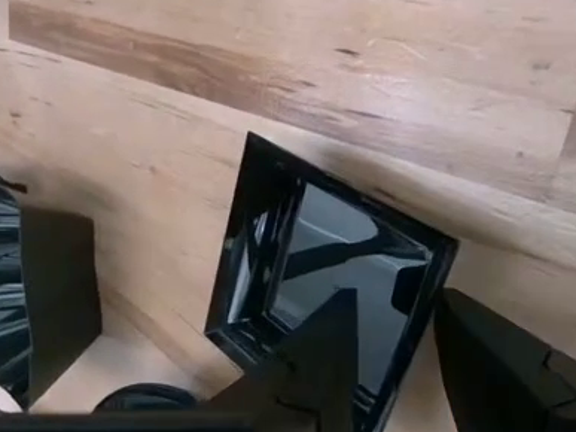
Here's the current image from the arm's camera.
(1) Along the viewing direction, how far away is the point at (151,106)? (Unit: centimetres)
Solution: 18.4
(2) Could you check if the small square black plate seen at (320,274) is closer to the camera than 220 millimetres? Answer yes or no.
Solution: yes
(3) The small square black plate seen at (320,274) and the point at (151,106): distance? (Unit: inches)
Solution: 3.9
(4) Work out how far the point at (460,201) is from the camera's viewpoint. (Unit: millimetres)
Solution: 102
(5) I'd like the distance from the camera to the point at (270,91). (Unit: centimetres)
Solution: 14.0
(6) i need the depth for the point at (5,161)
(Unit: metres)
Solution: 0.291
